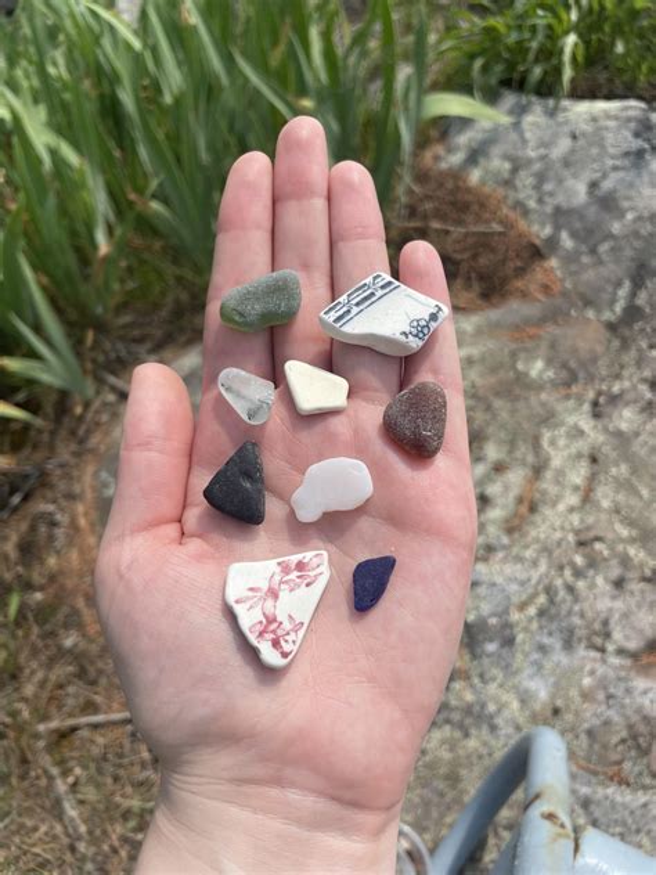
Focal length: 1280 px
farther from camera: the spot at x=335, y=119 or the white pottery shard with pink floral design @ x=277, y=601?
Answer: The spot at x=335, y=119.
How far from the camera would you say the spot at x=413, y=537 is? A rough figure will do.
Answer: 341 mm.
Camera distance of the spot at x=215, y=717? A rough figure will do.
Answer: 318 mm.
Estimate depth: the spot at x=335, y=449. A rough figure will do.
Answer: 358 mm.
